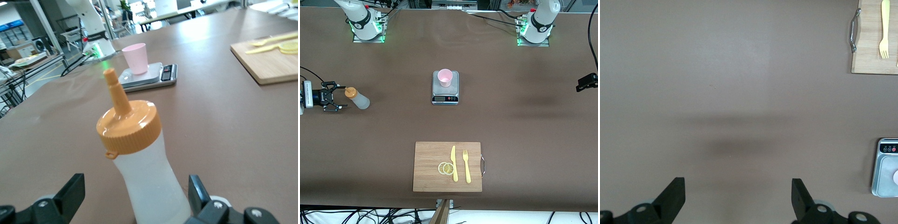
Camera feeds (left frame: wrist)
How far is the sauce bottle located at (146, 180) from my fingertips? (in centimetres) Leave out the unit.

1.2

